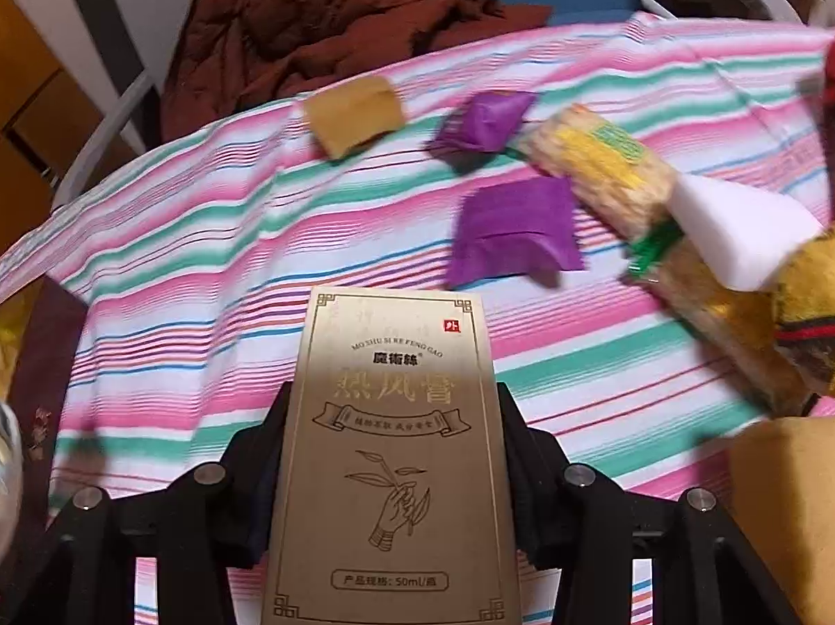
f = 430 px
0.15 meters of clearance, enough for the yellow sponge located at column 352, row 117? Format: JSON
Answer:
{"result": true}
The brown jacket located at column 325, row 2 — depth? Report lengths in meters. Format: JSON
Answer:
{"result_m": 0.607}
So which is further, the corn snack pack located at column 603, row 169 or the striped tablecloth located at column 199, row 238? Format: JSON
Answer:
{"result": "striped tablecloth"}
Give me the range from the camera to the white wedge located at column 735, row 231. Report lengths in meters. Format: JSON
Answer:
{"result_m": 0.123}
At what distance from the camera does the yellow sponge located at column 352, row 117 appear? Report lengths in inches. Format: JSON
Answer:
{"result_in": 10.3}
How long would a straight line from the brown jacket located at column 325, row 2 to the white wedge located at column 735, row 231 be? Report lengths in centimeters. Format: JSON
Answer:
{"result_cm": 70.4}
